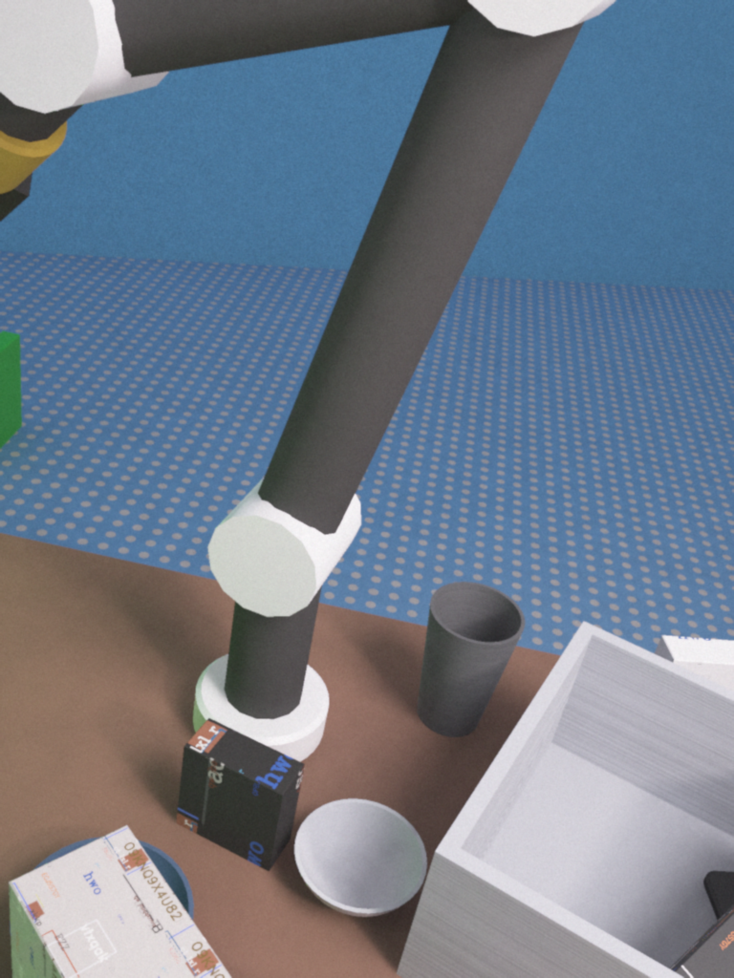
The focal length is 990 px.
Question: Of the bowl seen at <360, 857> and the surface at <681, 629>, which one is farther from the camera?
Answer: The farther one is the surface at <681, 629>.

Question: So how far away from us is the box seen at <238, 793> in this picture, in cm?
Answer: That's 64 cm.

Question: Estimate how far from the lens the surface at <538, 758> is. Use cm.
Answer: Around 77 cm.

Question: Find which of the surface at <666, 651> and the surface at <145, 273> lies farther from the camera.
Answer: That's the surface at <145, 273>.

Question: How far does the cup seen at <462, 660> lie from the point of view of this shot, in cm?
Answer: 74 cm, roughly.

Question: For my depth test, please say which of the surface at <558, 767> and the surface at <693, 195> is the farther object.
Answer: Probably the surface at <693, 195>.

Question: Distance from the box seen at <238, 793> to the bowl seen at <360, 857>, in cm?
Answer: That's roughly 11 cm.

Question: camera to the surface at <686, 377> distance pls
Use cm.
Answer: It's roughly 385 cm from the lens.

